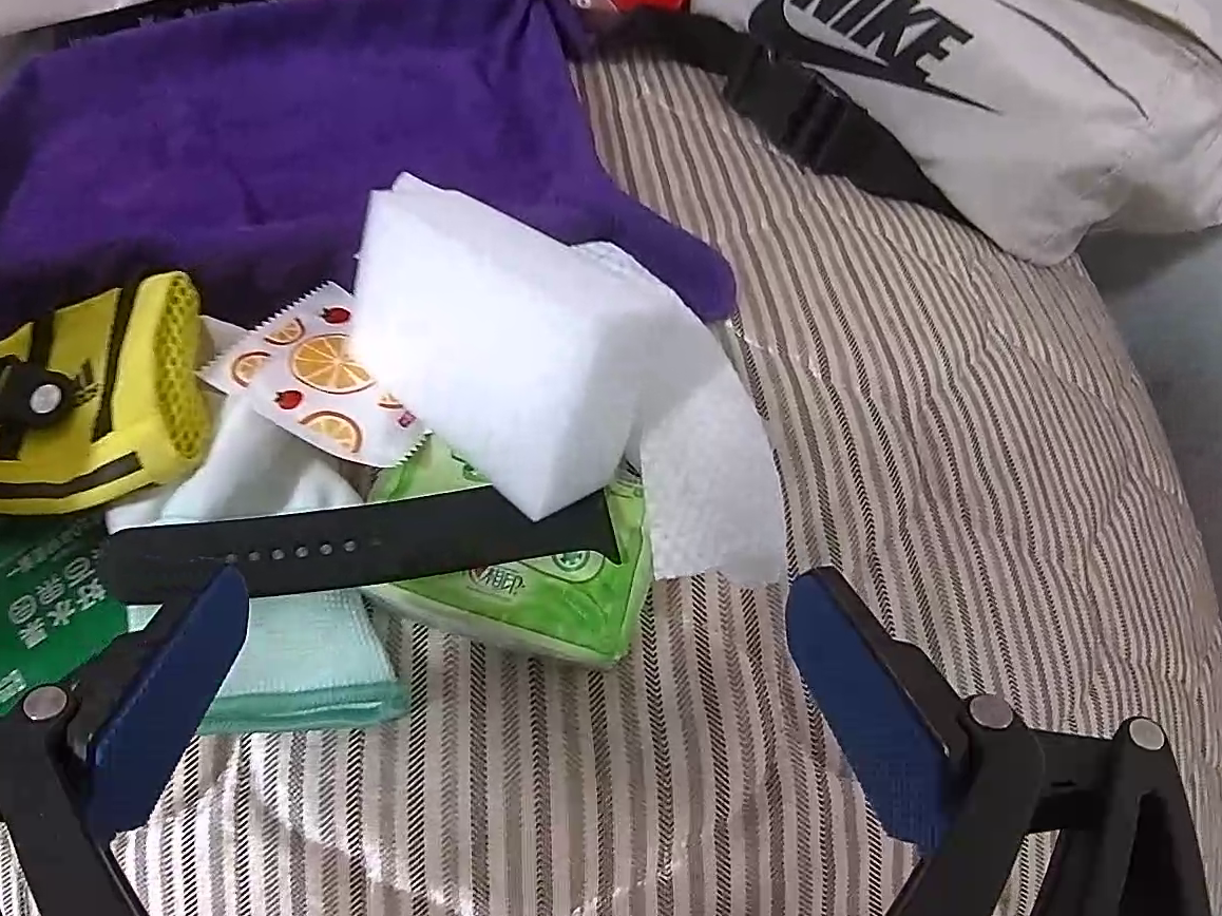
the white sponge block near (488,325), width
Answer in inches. approx. 2.1 in
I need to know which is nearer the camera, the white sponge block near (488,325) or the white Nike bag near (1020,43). the white sponge block
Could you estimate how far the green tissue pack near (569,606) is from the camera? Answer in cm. approx. 15.2 cm
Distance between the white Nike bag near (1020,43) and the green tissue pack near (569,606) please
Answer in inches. approx. 12.4 in
